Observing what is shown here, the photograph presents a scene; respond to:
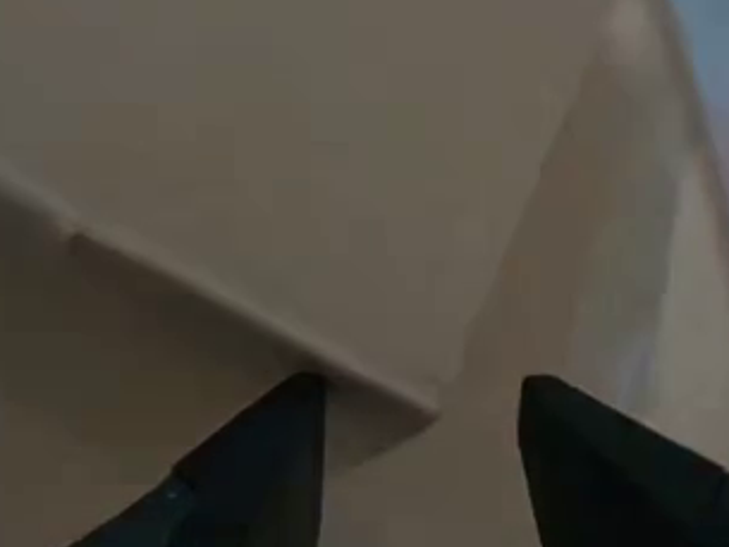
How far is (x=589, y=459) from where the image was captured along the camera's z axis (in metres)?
0.083

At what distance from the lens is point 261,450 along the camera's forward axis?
0.079m

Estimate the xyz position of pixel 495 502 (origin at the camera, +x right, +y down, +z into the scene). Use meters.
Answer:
(0.063, 0.109, 0.370)

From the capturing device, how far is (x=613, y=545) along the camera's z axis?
0.257 ft

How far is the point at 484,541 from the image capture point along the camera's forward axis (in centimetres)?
36.5

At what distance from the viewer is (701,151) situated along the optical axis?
44.9 cm

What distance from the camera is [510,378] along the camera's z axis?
38.3 cm

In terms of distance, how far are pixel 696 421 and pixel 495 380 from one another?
124 mm

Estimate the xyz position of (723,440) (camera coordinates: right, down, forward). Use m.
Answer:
(0.195, 0.091, 0.421)

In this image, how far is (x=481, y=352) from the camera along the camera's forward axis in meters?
0.379

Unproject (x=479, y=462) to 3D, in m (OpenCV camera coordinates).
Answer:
(0.055, 0.090, 0.370)

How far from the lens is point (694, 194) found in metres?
0.443

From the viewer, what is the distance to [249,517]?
0.212 feet
